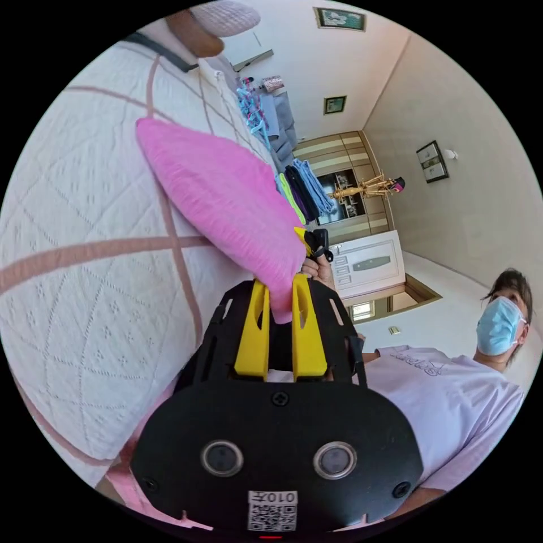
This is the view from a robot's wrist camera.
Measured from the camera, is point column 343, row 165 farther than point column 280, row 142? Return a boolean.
true

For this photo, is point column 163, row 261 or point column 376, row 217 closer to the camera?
That's point column 163, row 261.

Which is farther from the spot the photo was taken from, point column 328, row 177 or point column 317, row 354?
Point column 328, row 177, by depth.

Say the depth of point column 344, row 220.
Depth: 395 centimeters.

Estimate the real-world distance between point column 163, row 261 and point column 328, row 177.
The distance is about 472 centimeters.

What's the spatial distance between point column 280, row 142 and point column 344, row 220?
Around 258 centimeters, point to point.

